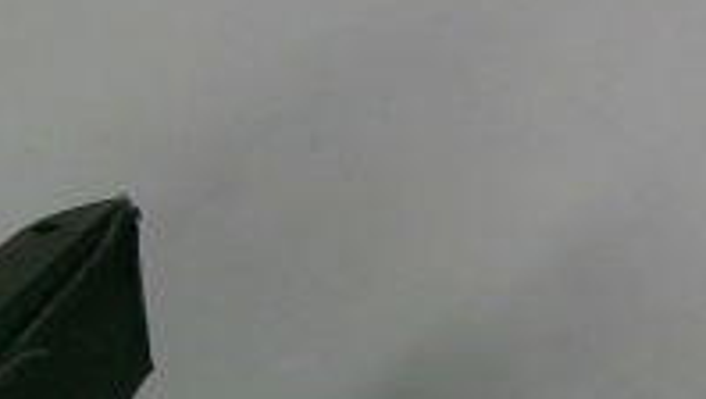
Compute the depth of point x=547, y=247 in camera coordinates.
around 15.5 cm

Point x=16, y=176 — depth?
around 17.7 cm

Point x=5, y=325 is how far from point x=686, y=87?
around 15.2 cm

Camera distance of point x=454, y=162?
around 16.8 cm

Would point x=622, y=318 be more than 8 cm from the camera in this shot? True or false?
true

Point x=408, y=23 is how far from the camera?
around 19.0 cm

